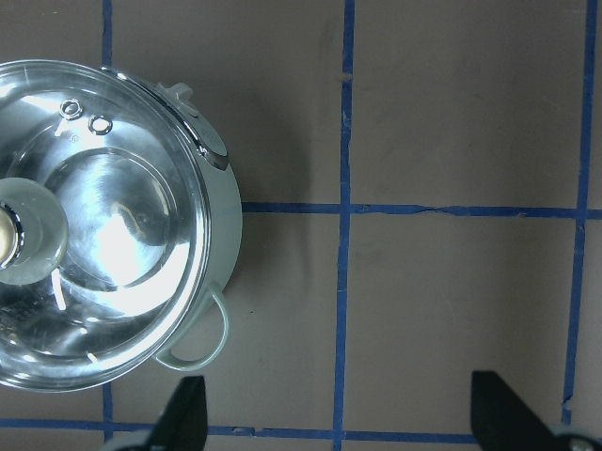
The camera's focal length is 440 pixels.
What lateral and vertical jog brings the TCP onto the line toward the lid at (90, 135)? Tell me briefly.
Adjust 185 millimetres to the left and 108 millimetres up.
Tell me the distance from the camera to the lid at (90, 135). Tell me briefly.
I'd say 355 millimetres.
